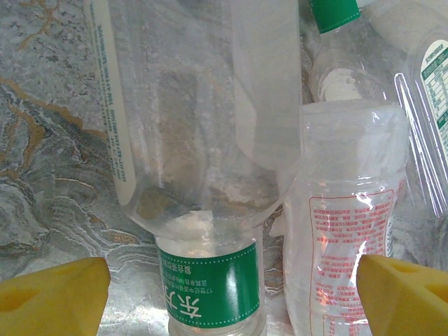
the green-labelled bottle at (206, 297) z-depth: 91 mm.
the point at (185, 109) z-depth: 129 mm.
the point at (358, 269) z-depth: 93 mm.
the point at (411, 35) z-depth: 123 mm.
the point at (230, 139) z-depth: 142 mm.
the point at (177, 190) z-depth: 131 mm.
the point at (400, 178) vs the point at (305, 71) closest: The point at (400, 178).
